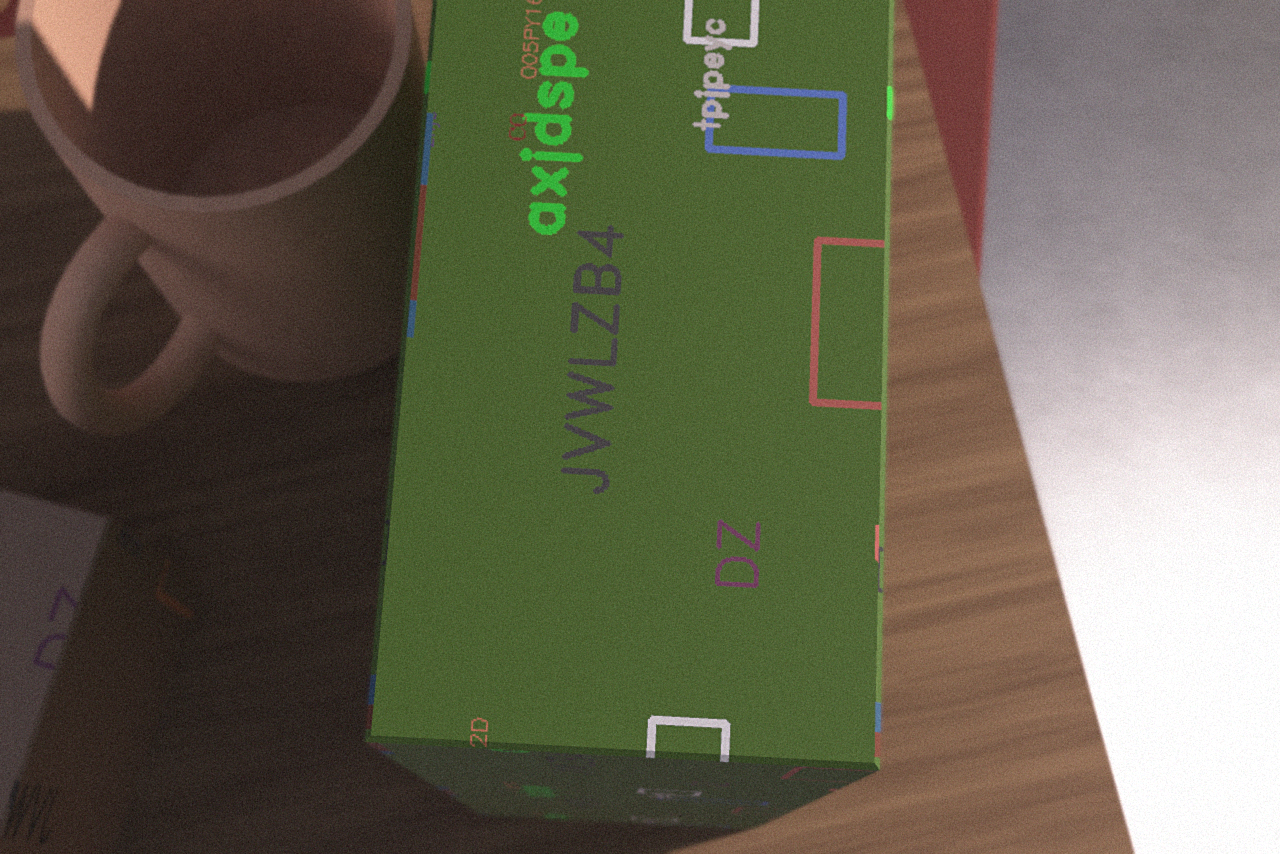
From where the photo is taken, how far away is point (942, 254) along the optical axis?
45.3 centimetres

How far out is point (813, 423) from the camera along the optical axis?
0.23 metres

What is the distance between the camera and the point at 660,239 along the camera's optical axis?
0.24 m

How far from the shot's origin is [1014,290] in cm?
125.4

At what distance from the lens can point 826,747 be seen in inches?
8.65

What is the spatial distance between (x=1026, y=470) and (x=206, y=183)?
217 millimetres

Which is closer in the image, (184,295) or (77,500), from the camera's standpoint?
(184,295)

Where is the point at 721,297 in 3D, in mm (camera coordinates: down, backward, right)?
(-17, -234, 11)

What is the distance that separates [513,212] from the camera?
0.777ft

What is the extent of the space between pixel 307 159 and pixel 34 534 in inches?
5.53

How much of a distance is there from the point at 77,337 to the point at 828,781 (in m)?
0.18

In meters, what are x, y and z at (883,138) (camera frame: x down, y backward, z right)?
(-0.039, -0.240, 0.033)

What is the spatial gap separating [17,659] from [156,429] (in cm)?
10.5

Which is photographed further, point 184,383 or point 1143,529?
point 1143,529

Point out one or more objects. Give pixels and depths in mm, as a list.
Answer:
- box [642, 411]: 230 mm

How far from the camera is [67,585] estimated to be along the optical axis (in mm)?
347

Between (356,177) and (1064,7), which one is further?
(1064,7)

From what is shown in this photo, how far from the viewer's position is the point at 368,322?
0.41m
